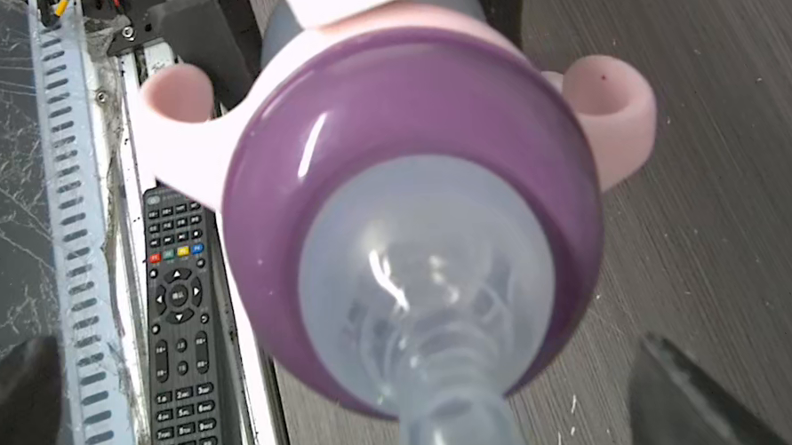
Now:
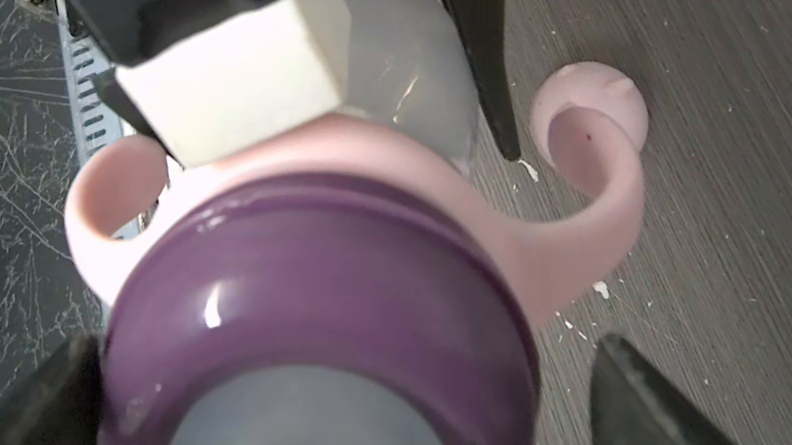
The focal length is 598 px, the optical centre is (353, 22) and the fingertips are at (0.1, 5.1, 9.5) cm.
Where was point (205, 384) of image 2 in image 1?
[339, 177]
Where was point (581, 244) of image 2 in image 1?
[615, 138]
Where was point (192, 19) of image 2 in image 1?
out of view
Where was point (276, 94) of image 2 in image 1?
out of view
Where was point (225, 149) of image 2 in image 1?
[335, 16]
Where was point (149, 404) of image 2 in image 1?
[283, 204]
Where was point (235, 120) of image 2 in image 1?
out of view
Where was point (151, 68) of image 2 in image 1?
out of view
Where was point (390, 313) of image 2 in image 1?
[498, 118]
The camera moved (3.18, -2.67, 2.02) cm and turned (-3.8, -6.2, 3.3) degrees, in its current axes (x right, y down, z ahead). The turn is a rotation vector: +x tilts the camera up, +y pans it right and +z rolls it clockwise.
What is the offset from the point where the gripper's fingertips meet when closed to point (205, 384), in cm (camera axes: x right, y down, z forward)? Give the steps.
In image 1: (339, 177)
Lens distortion: small
With the camera's turn undone = (339, 177) rotated by (3.8, 6.2, -3.3) degrees = (411, 135)
Disparity in y = 135 − 384 = -249 px
Pixels from centre = 135 − 22 = 113 px
Depth = (focal length × move down − pixels from centre × move ahead) ÷ disparity = (598 × (-2.67) − 113 × 2.02) ÷ (-249) = (-1596.66 − 228.26) ÷ (-249) = -1824.92 ÷ (-249) = 7.3 cm
Right of the camera ≈ -1.8 cm
Down from the camera ≈ 4.1 cm
Offset = (right, down, depth) − fingertips = (-1.8, 4.1, 7.3) − (0.1, 5.1, 9.5) = (-1.9, -1.0, -2.2) cm
Between the fingers? maybe
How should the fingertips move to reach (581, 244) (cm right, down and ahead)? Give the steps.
In image 1: (615, 138)
Lens distortion: small
With the camera's turn undone = (615, 138) rotated by (3.8, 6.2, -3.3) degrees = (699, 85)
Disparity in y = 85 − 244 = -159 px
Pixels from centre = 85 − 22 = 63 px
Depth = (focal length × move down − pixels from centre × move ahead) ÷ disparity = (598 × (-2.67) − 63 × 2.02) ÷ (-159) = (-1596.66 − 127.26) ÷ (-159) = -1723.92 ÷ (-159) = 10.8 cm
Right of the camera ≈ 4.2 cm
Down from the camera ≈ 3.8 cm
Offset = (right, down, depth) − fingertips = (4.2, 3.8, 10.8) − (0.1, 5.1, 9.5) = (4.1, -1.3, 1.3) cm
Between the fingers? no
